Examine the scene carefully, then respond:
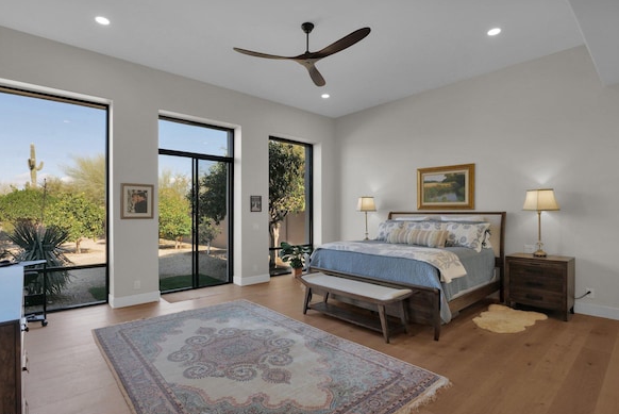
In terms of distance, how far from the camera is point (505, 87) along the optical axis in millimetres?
4592

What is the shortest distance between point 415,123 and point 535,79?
5.65 ft

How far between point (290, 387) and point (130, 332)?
77.0 inches

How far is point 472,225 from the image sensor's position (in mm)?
4437

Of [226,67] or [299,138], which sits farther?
[299,138]

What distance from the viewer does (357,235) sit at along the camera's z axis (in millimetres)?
6478

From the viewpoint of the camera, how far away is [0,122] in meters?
3.60

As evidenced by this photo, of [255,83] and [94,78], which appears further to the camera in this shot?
[255,83]

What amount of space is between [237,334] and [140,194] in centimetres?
245

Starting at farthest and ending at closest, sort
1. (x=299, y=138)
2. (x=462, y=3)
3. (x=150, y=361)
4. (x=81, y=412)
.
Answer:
(x=299, y=138) > (x=462, y=3) > (x=150, y=361) > (x=81, y=412)

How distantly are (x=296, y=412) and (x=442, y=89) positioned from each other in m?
5.05

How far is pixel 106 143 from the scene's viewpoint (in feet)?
14.1

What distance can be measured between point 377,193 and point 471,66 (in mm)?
2514

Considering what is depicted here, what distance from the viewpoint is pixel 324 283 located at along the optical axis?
3665 mm

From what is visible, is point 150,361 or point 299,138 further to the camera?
point 299,138

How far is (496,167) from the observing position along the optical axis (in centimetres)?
470

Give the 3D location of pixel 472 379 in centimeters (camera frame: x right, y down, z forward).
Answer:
(121, 128, 239)

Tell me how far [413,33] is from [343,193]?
360 cm

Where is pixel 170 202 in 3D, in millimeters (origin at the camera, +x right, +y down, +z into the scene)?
(-2141, -64, 4910)

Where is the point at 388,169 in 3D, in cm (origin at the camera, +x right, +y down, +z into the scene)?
(145, -68, 598)

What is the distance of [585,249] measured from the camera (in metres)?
3.96

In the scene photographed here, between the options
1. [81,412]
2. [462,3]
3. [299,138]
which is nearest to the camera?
[81,412]

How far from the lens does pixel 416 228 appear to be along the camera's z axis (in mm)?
4689
